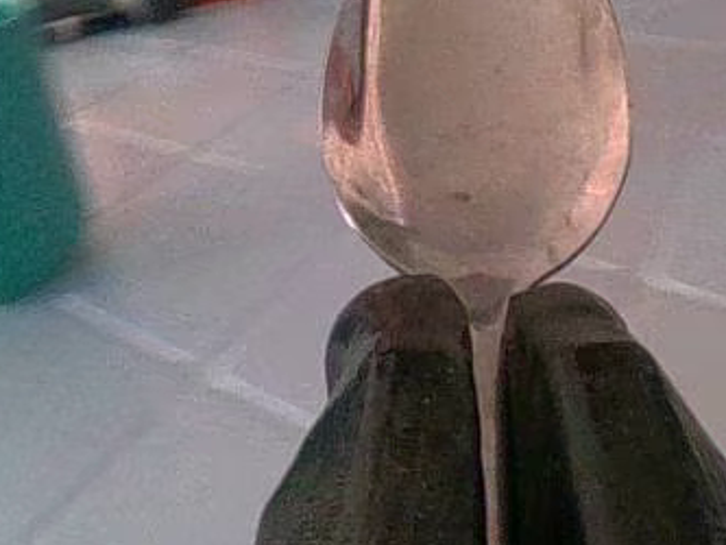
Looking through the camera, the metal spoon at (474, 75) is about 11.4 centimeters away.
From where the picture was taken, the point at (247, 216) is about 33.3 centimeters away.
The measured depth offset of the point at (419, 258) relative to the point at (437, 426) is 4.9 centimeters.
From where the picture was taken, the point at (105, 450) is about 23.1 centimeters away.
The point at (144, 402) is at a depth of 24.6 centimeters.
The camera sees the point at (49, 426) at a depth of 24.3 centimeters.
